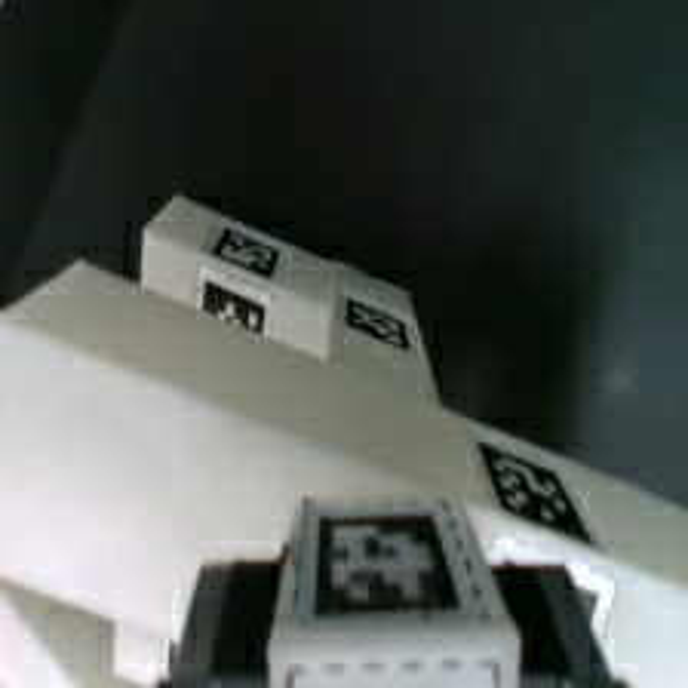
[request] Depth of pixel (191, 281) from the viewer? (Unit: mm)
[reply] 157 mm.
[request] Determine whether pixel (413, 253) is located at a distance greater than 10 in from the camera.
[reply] No.
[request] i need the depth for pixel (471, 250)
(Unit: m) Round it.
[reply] 0.19 m.
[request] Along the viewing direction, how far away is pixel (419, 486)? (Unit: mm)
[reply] 93 mm.
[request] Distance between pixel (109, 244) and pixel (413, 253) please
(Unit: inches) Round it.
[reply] 5 in.
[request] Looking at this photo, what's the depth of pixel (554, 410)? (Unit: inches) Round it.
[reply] 8 in.
